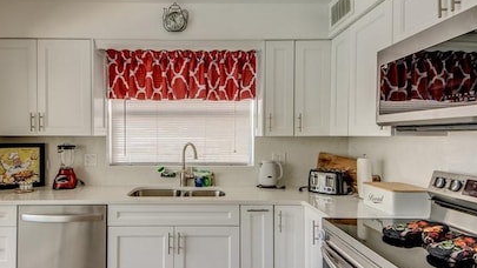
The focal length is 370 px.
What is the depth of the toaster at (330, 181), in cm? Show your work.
Endpoints: (307, 180), (352, 183)
Physical span ≈ 32.2 cm
Span in the image = sqrt((352 - 307)^2 + (183 - 180)^2) = 45 px
Distance = focal length * physical span / span in the image = 370 * 32.2 / 45 = 264.8 cm
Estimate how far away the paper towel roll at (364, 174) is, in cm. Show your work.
Endpoints: (360, 157), (360, 196)
Physical span ≈ 26.2 cm
Span in the image = 196 - 157 = 39 px
Distance = focal length * physical span / span in the image = 370 * 26.2 / 39 = 248.6 cm
